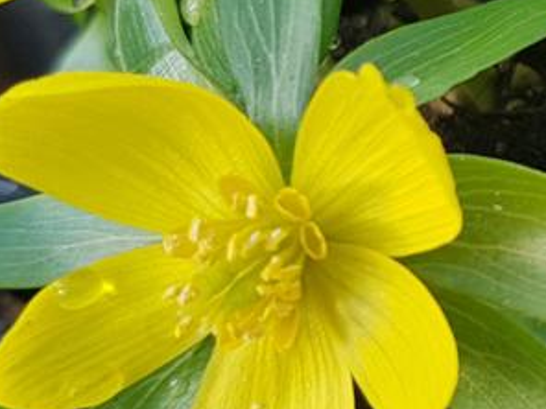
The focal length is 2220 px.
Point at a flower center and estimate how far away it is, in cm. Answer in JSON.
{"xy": [246, 266], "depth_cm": 13.5}
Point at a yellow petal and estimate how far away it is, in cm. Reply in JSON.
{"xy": [126, 146], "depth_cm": 13.3}
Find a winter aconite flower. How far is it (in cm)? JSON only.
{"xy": [238, 284], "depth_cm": 13.5}
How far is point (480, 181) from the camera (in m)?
0.134
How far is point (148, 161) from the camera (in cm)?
13.5
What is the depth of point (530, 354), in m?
0.135
